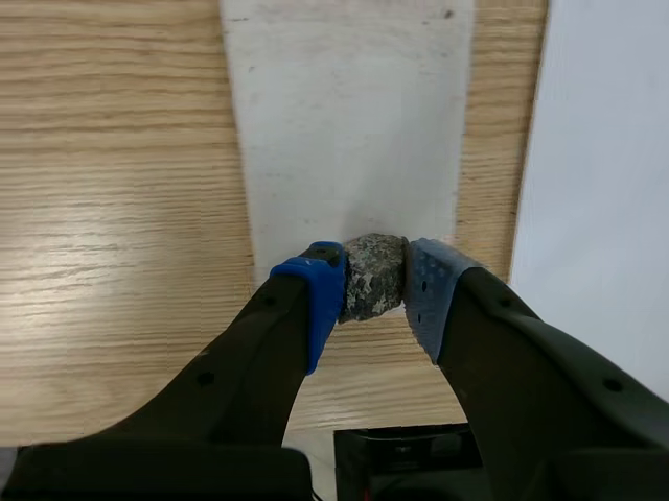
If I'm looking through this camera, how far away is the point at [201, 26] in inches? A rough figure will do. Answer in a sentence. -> The depth is 4 inches.
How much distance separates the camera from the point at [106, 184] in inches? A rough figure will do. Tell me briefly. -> Depth: 5 inches.
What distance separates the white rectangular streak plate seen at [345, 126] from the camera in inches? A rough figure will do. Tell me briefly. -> Around 4 inches.
